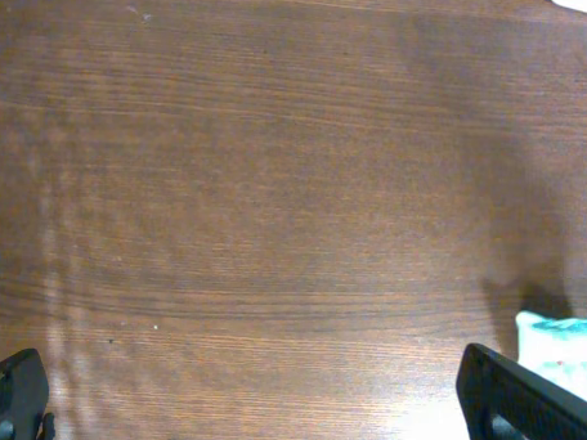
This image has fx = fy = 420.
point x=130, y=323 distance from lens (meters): 0.32
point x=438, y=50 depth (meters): 0.37
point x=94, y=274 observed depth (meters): 0.32
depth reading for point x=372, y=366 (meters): 0.35
